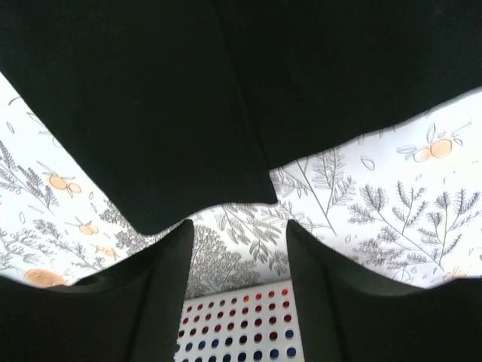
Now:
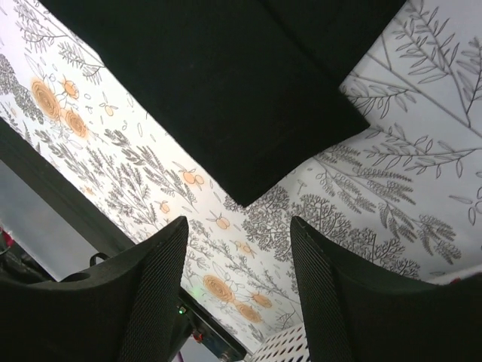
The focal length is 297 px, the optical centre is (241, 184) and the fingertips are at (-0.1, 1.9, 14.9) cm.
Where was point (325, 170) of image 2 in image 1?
[225, 214]
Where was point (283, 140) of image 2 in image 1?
[204, 191]
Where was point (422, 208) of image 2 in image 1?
[279, 247]
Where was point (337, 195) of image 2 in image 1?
[226, 231]
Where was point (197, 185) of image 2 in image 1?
[69, 192]
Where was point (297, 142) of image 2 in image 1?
[215, 195]
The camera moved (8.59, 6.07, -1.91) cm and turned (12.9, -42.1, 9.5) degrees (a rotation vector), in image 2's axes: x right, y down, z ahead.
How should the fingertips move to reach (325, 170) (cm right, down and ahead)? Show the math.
Match in image 1: (225, 214)
Lens distortion: small
Without the rotation = (225, 214) rotated by (-12.9, 42.1, -9.5) degrees = (505, 288)
Shift in x = 505 - 325 = 180 px
Pixels from centre = 505 - 241 = 264 px
Depth = (focal length × move right - pixels from centre × move ahead) / shift = (297 × 8.59 - 264 × (-1.91)) / 180 = (2551.23 - (-504.24)) / 180 = 3055.47 / 180 = 17.0 cm
Right of the camera = (x - centre x) × depth / focal length = (325 - 241) × 17.0 / 297 = 4.8 cm
Down from the camera = (y - centre y) × depth / focal length = (170 - 184) × 17.0 / 297 = -0.8 cm
From the fingertips = (right, down, depth) - fingertips = (4.8, -0.8, 17.0) - (-0.1, 1.9, 14.9) = (4.9, -2.7, 2.1) cm
Between the fingers? no
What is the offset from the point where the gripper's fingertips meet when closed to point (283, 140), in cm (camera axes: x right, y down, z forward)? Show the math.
Match in image 1: (204, 191)
Lens distortion: small
Without the rotation = (204, 191) rotated by (-12.9, 42.1, -9.5) degrees = (462, 257)
Shift in x = 462 - 283 = 179 px
Pixels from centre = 462 - 241 = 221 px
Depth = (focal length × move right - pixels from centre × move ahead) / shift = (297 × 8.59 - 221 × (-1.91)) / 179 = (2551.23 - (-422.11)) / 179 = 2973.34 / 179 = 16.6 cm
Right of the camera = (x - centre x) × depth / focal length = (283 - 241) × 16.6 / 297 = 2.3 cm
Down from the camera = (y - centre y) × depth / focal length = (140 - 184) × 16.6 / 297 = -2.5 cm
From the fingertips = (right, down, depth) - fingertips = (2.3, -2.5, 16.6) - (-0.1, 1.9, 14.9) = (2.4, -4.4, 1.7) cm
Between the fingers? no
